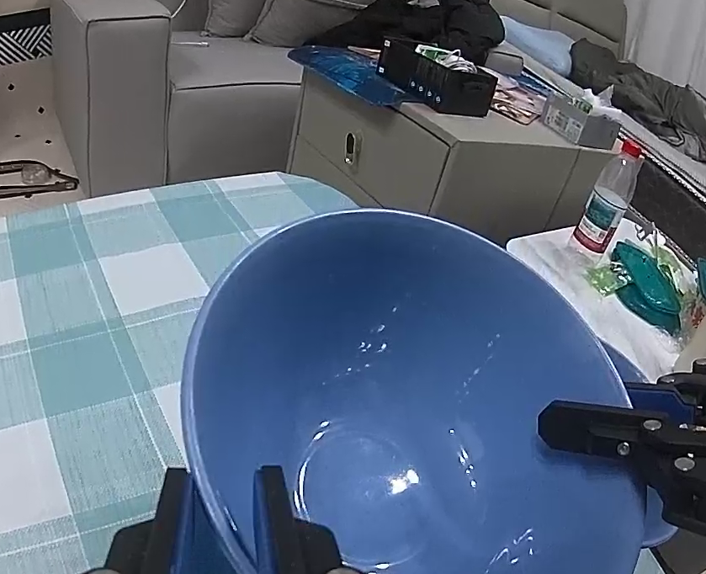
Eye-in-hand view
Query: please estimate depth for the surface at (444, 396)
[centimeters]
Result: 22.0 centimeters
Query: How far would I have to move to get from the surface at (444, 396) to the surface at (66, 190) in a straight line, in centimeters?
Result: 129.3 centimeters
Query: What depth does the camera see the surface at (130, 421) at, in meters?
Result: 0.289 meters
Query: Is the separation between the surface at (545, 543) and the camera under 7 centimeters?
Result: No
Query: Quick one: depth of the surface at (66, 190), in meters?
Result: 1.199 meters
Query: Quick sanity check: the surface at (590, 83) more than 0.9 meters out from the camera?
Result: Yes
